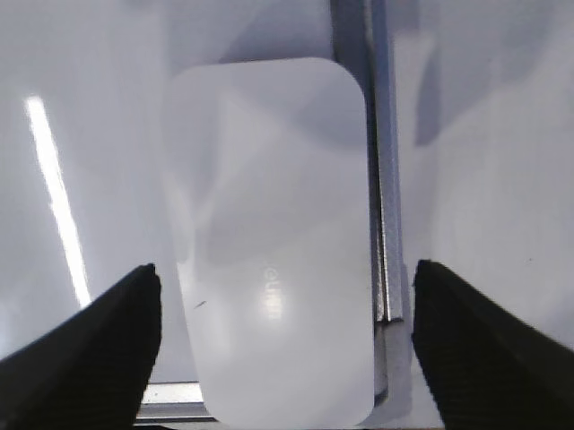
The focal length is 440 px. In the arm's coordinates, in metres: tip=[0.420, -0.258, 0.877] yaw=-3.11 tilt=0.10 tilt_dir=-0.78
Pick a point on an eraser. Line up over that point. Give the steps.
Eraser: pixel (269, 241)
Where the gripper would land: (287, 262)
Offset right in the image: about -0.006 m
Offset up in the image: about 0.006 m
Image right, in the arm's axes = (cos(yaw), sin(yaw)) = (cos(-3.11), sin(-3.11)) = (-1.000, -0.032)
Image up, in the arm's axes = (-sin(yaw), cos(yaw)) = (0.032, -1.000)
Move = offset right * image right + offset up * image up = -0.006 * (-1.000, -0.032) + 0.006 * (0.032, -1.000) = (0.006, -0.006) m
Target = tip + move = (0.420, -0.258) + (0.006, -0.006) = (0.426, -0.264) m
Distance to move = sqrt(0.006^2 + (-0.006)^2) = 0.008 m
Already lined up (within 0.02 m)? 0.008 < 0.02, so yes
